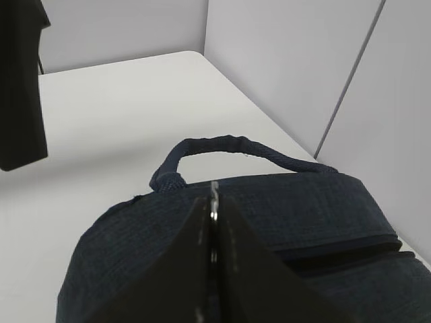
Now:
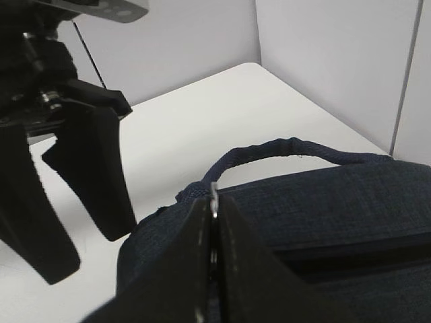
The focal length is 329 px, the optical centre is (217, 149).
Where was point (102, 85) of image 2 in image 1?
hidden
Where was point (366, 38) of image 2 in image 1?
[313, 52]
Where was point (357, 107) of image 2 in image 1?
[292, 111]
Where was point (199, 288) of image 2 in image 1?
on the gripper
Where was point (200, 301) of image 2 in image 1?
on the gripper
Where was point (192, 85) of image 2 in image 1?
[131, 61]
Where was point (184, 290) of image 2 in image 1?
on the gripper
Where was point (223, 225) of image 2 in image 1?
on the gripper
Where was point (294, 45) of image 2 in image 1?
[241, 44]
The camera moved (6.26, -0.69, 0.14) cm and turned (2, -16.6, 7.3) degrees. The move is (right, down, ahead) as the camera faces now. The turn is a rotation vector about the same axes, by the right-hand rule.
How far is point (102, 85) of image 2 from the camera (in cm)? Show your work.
Same point in image 1: hidden, so can't triangulate
Estimated depth ≈ 67.0 cm
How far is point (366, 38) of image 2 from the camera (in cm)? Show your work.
Same point in image 1: (313, 52)
Lens distortion: small
With the camera's turn undone = (313, 52) rotated by (-2, 16.6, -7.3) degrees = (412, 33)
Disparity in x = 412 − 366 = 46 px
Pixels from centre = 412 − 217 = 195 px
Depth = (focal length × move right − pixels from centre × move ahead) ÷ disparity = (329 × 6.26 − 195 × 0.14) ÷ 46 = (2059.54 − 27.3) ÷ 46 = 2032.24 ÷ 46 = 44.2 cm
